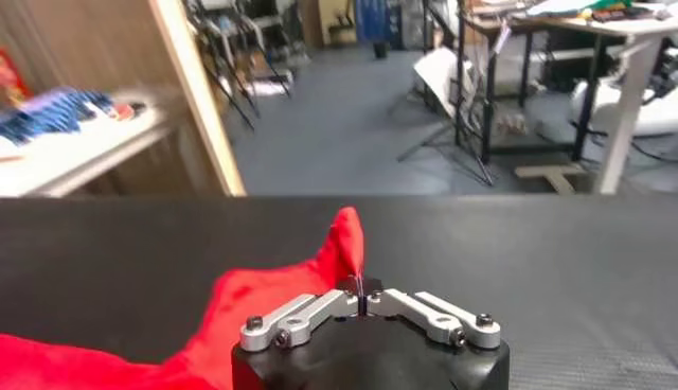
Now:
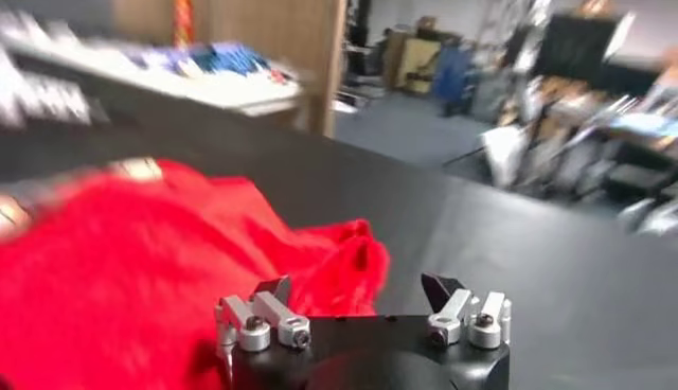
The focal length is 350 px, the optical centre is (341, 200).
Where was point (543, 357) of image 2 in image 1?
out of view
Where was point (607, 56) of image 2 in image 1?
out of view
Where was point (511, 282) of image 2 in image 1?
out of view
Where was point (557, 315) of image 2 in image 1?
out of view
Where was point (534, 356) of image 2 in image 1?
out of view
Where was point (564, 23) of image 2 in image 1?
out of view
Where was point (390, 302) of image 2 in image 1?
out of view
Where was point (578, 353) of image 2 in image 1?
out of view
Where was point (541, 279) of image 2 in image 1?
out of view
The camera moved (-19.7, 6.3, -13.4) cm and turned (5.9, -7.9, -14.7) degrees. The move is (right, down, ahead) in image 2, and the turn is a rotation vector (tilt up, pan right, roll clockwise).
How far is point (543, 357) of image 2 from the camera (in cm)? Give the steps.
In image 1: out of view, so can't triangulate
Estimated depth ≈ 23.7 cm
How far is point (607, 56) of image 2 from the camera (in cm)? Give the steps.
In image 1: out of view, so can't triangulate
Estimated depth ≈ 161.7 cm
